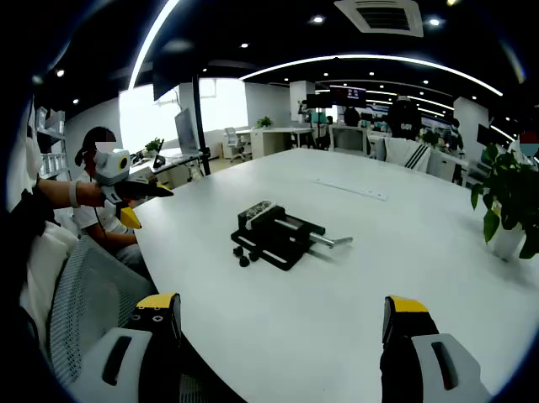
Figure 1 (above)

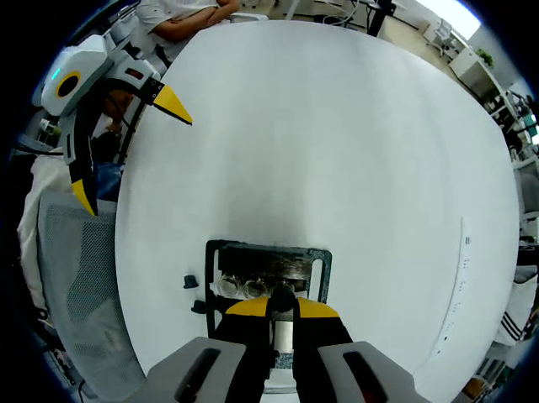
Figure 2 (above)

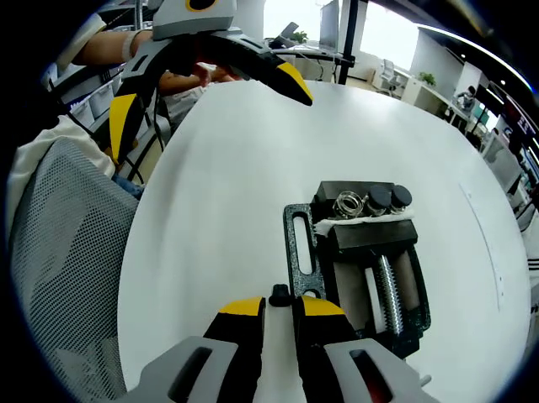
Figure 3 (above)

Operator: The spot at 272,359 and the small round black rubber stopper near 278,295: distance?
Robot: approximately 0.06 m
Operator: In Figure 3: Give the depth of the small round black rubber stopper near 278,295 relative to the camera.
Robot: approximately 0.12 m
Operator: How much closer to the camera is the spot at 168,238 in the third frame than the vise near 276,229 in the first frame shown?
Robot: 0.18 m
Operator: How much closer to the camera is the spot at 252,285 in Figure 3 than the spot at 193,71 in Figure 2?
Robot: 0.08 m
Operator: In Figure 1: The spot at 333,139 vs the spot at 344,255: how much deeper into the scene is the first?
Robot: approximately 1.77 m
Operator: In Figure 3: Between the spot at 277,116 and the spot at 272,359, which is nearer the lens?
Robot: the spot at 272,359
